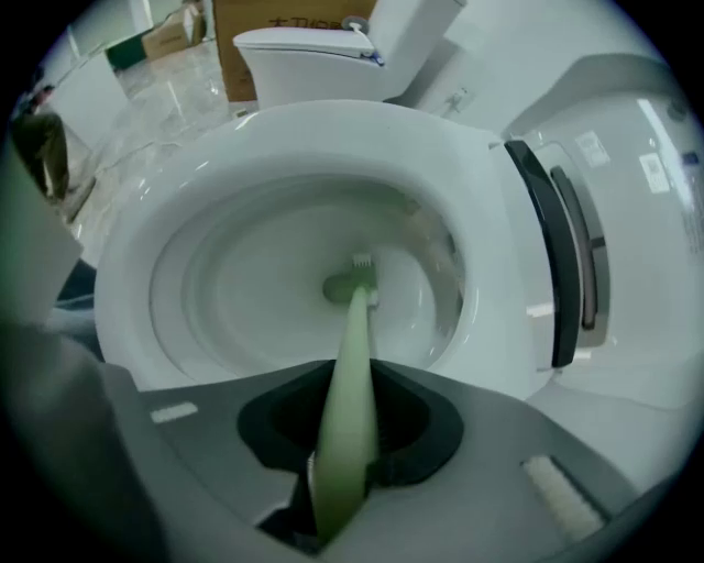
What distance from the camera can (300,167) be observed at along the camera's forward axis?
11.5 centimetres

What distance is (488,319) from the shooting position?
13.6 centimetres

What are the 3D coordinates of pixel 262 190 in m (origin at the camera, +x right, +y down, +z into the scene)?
(-0.079, -0.074, 0.120)

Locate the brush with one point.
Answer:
(353, 352)

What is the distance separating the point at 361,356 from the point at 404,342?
0.198 metres

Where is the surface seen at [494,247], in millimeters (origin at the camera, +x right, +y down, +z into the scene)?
(144, -31, 141)

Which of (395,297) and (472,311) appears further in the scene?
(395,297)

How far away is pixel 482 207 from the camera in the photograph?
14.3 centimetres

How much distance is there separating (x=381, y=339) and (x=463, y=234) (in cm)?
22.3

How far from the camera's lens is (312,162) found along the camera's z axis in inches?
4.56

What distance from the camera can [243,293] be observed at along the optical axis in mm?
213

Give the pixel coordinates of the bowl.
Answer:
(165, 221)

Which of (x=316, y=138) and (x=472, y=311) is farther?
(x=472, y=311)

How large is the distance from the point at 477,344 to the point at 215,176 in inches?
10.36

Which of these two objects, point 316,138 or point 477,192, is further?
point 477,192

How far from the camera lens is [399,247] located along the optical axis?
29.9cm

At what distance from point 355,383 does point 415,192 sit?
6.98 inches

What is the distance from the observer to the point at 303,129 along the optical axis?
103 millimetres

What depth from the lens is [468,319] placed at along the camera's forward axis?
14.5cm
